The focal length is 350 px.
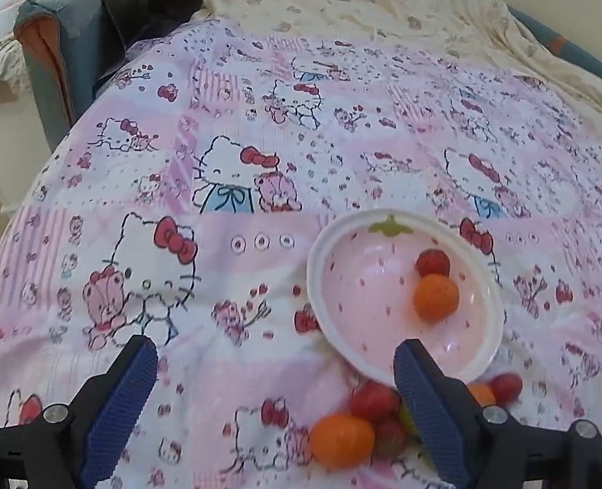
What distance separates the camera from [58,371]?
0.196m

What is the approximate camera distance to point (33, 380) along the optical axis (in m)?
0.187

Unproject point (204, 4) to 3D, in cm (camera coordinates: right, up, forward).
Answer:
(-26.6, 70.6, 83.5)

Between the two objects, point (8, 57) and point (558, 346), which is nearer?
point (558, 346)

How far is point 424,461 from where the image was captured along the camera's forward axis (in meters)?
0.218

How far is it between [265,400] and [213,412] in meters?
0.038

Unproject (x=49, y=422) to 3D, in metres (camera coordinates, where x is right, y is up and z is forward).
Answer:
(-0.059, -0.043, 0.061)

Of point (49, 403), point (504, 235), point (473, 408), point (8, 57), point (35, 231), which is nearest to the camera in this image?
point (473, 408)

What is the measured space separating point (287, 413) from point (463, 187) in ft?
1.174

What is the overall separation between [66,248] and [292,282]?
20.6 centimetres

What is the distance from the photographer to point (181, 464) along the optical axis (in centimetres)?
19.5

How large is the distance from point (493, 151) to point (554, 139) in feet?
0.857

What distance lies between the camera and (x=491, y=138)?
532 millimetres

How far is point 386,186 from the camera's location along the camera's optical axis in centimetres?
40.4

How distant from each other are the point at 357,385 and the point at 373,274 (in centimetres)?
11.9

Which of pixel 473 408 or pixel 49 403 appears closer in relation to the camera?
pixel 473 408

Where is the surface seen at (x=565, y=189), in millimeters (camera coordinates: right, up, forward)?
(451, 92, 473)

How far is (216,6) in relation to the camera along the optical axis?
75.3 centimetres

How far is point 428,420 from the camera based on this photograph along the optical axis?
85 mm

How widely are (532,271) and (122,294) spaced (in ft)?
1.417

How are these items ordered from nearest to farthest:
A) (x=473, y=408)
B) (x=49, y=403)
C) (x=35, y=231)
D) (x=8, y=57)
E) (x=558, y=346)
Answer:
(x=473, y=408) < (x=49, y=403) < (x=35, y=231) < (x=558, y=346) < (x=8, y=57)

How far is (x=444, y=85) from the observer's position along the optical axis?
0.628 meters

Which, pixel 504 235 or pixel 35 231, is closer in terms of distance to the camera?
pixel 35 231
